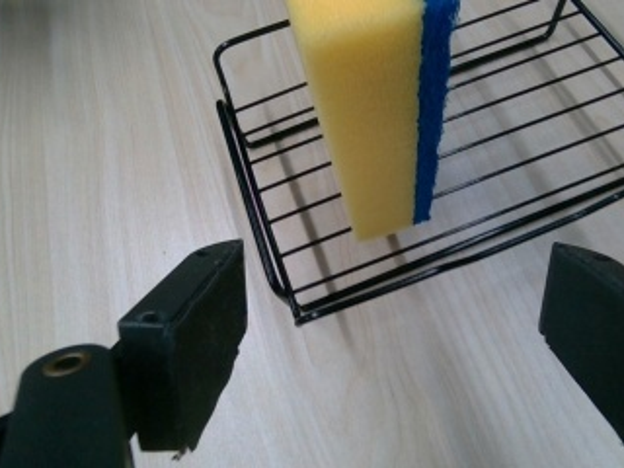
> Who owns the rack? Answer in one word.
Unknown
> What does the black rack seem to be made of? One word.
Metal
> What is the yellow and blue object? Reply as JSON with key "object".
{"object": "sponge"}
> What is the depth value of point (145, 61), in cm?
30.4
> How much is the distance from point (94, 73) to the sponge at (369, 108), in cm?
27.5
